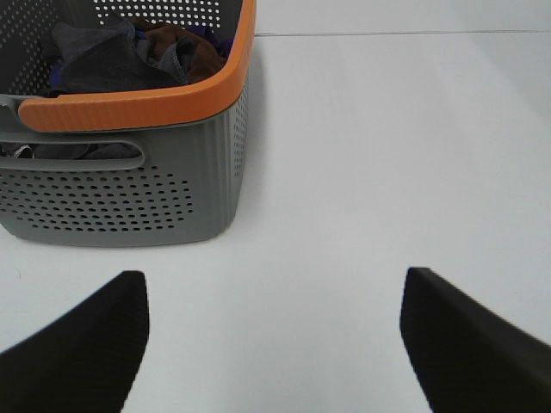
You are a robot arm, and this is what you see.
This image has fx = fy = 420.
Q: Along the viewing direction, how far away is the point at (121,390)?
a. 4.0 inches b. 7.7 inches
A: a.
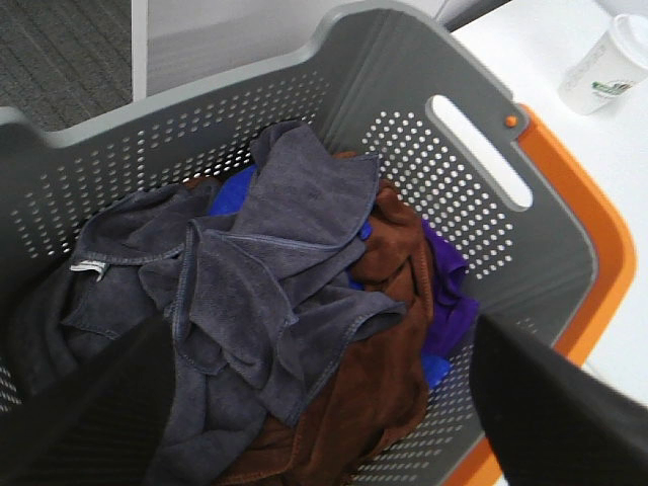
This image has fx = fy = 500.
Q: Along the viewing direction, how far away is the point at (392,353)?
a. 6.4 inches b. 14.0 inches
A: b.
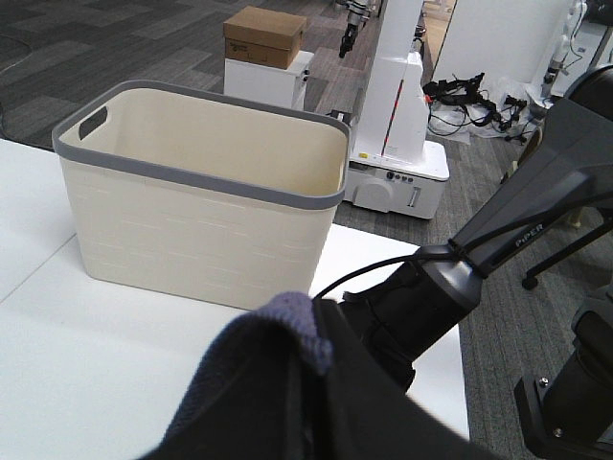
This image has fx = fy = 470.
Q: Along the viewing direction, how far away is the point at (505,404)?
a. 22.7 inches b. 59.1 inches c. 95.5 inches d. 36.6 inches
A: b.
